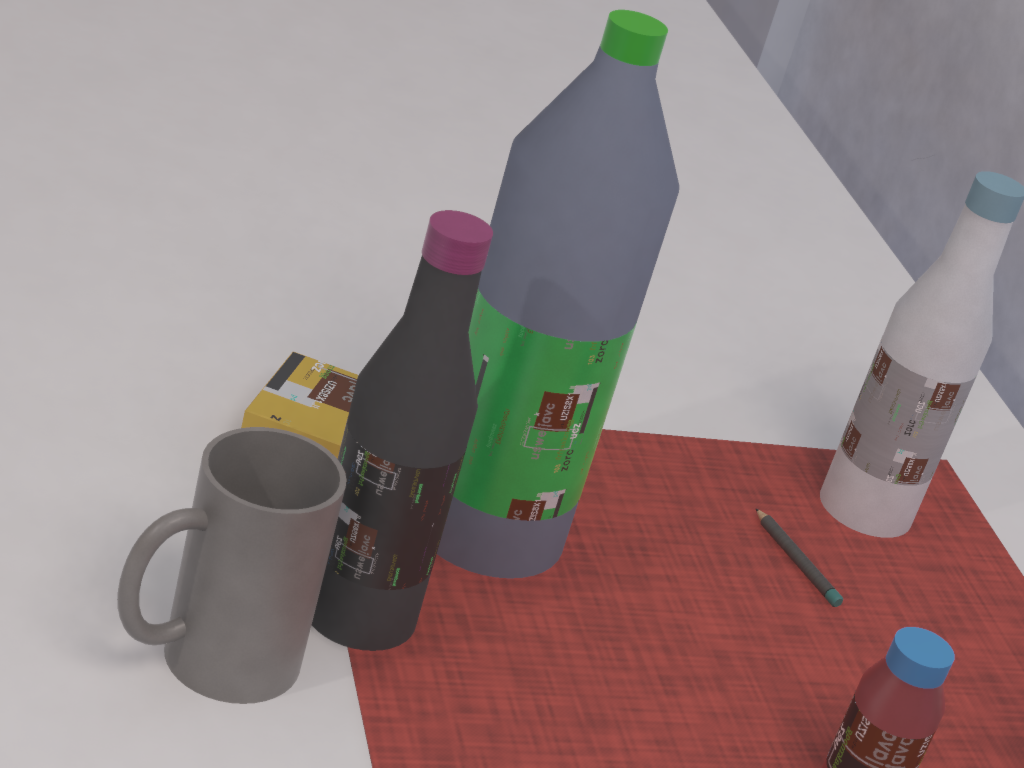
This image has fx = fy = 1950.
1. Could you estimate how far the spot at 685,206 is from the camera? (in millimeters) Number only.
1541
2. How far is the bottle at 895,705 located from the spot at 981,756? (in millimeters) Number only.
131
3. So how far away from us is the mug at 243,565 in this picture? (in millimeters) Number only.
891
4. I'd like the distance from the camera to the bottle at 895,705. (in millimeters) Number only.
935
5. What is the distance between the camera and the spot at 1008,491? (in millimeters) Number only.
1287
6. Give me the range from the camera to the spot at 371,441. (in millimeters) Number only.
928
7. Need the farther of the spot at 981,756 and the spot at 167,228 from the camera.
spot at 167,228
